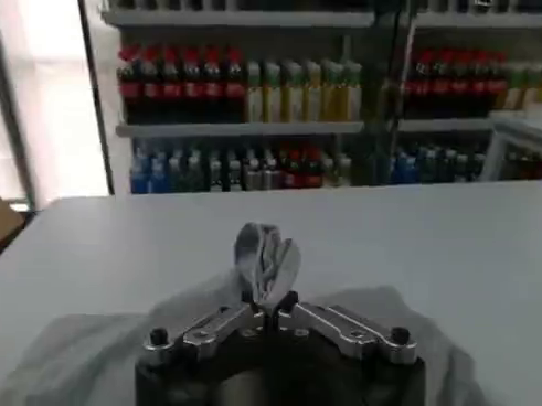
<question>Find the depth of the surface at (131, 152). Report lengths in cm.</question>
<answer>155.8 centimetres</answer>
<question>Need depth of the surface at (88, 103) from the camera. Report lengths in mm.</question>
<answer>1769 millimetres</answer>
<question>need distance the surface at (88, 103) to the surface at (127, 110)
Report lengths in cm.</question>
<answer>69.2 centimetres</answer>
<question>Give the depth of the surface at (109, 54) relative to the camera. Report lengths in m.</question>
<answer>1.390 metres</answer>
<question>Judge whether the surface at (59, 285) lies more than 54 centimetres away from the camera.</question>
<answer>no</answer>
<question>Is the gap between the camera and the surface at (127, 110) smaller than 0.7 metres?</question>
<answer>no</answer>
